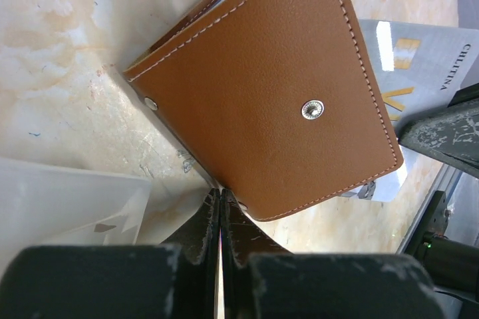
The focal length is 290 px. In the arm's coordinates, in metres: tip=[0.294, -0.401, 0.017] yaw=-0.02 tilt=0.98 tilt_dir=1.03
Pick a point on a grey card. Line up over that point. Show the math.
Grey card: pixel (426, 60)
Where the gripper would land: (213, 194)
Offset right in the image ≈ 0.044 m
Offset up in the image ≈ 0.060 m
Image right, in the arm's axes = (cos(yaw), sin(yaw)) = (cos(-0.02), sin(-0.02)) = (1.000, -0.020)
Image up, in the arm's axes = (-sin(yaw), cos(yaw)) = (0.020, 1.000)
Move = offset right × image right + offset up × image up = 0.044 × (1.000, -0.020) + 0.060 × (0.020, 1.000) = (0.045, 0.059) m
Target = tip + move = (0.294, -0.401) + (0.045, 0.059) = (0.339, -0.342) m
Length of the move = √(0.045² + 0.059²) = 0.074 m
Lined up before the move (within 0.02 m)? 0.074 ≥ 0.02, so no
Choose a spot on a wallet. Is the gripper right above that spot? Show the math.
Wallet: pixel (266, 106)
Where the gripper would land: (213, 194)
Offset right in the image ≈ -0.004 m
Offset up in the image ≈ 0.042 m
Image right, in the arm's axes = (cos(yaw), sin(yaw)) = (cos(-0.02), sin(-0.02)) = (1.000, -0.020)
Image up, in the arm's axes = (-sin(yaw), cos(yaw)) = (0.020, 1.000)
Move = offset right × image right + offset up × image up = -0.004 × (1.000, -0.020) + 0.042 × (0.020, 1.000) = (-0.003, 0.042) m
Target = tip + move = (0.294, -0.401) + (-0.003, 0.042) = (0.291, -0.359) m
Length of the move = √((-0.003)² + 0.042²) = 0.042 m
Lined up (within 0.02 m)? 0.042 ≥ 0.02, so no
